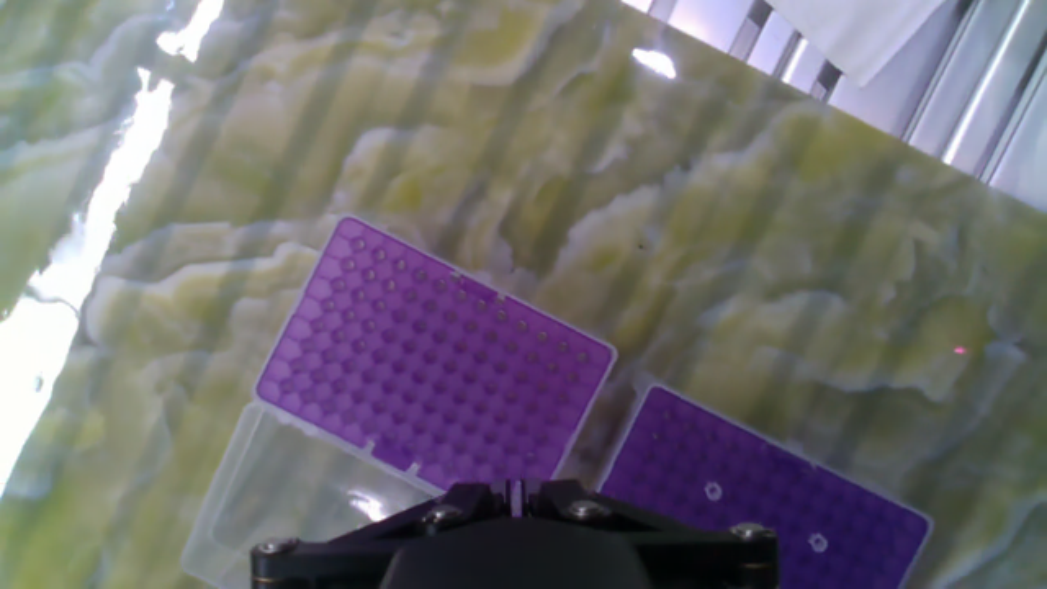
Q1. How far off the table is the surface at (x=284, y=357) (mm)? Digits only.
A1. 43

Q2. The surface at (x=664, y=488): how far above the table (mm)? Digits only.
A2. 46

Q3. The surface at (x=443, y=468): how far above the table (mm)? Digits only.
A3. 44

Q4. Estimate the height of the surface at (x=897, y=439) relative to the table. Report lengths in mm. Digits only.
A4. 0

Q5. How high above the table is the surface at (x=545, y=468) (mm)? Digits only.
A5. 45

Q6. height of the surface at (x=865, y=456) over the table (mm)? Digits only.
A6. 0

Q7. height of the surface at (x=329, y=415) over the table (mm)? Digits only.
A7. 44

